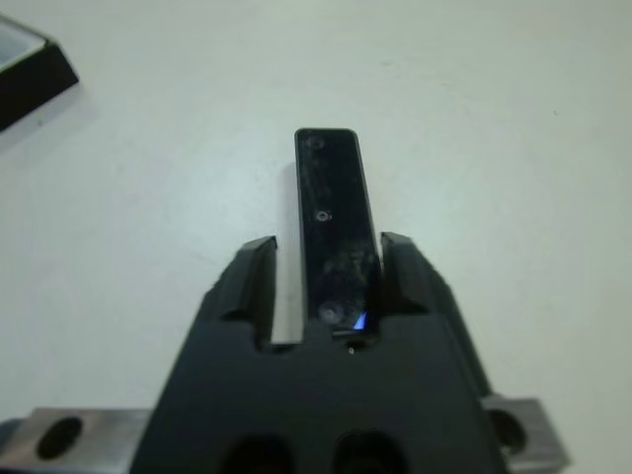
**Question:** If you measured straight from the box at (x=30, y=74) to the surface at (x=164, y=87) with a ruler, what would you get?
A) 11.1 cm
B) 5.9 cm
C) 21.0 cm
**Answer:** B) 5.9 cm

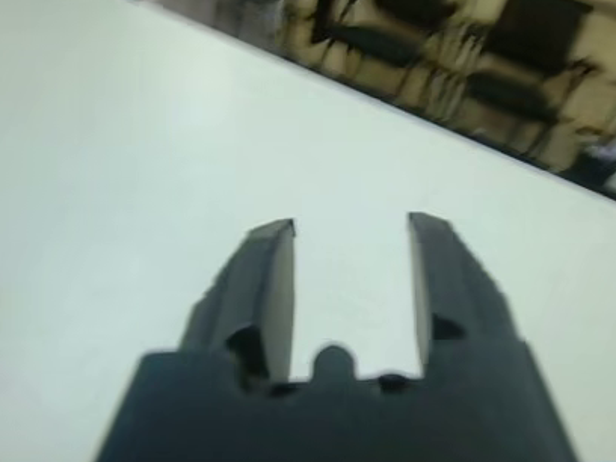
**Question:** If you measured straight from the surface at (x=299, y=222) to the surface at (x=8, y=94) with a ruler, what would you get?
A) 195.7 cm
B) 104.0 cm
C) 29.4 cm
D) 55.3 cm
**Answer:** C) 29.4 cm

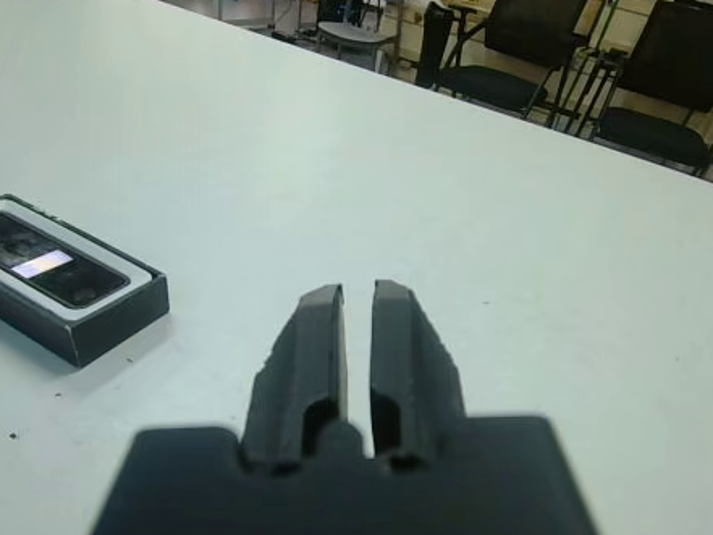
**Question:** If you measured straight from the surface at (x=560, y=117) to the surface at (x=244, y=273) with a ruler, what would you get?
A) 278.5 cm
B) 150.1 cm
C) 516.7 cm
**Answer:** A) 278.5 cm

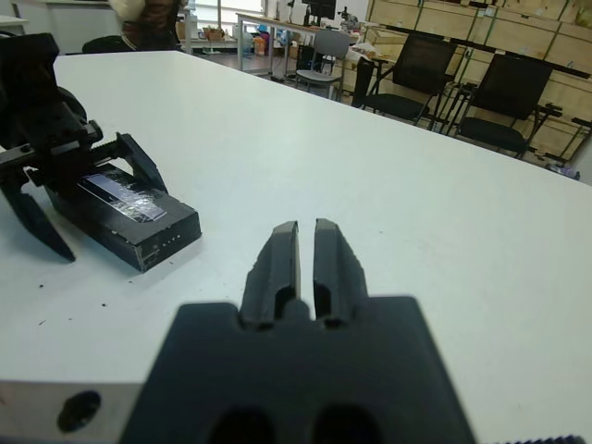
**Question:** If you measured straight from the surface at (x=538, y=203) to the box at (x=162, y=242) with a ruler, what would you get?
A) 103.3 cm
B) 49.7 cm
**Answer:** B) 49.7 cm

